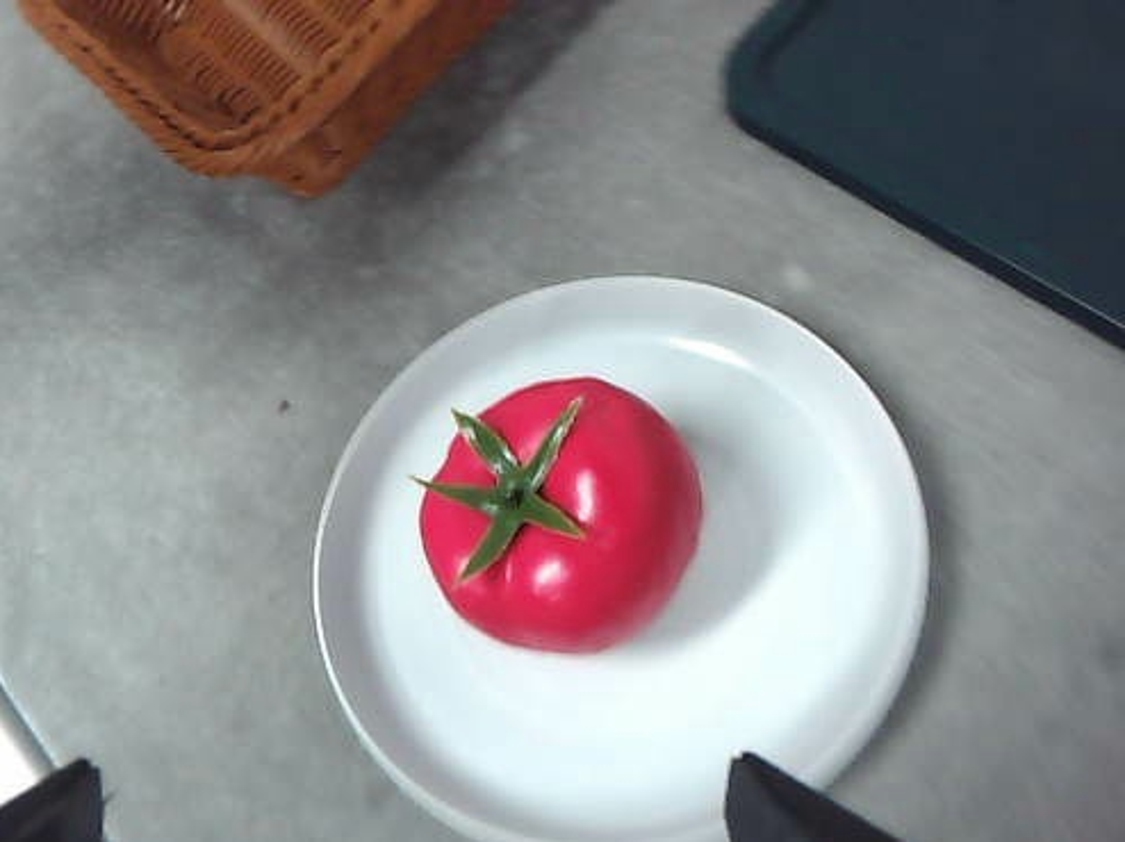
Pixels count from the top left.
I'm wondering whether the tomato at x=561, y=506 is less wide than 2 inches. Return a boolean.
False
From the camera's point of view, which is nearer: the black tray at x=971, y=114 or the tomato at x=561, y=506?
The tomato
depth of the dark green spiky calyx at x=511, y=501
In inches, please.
11.4 inches
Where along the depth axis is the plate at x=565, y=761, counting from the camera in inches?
12.3 inches
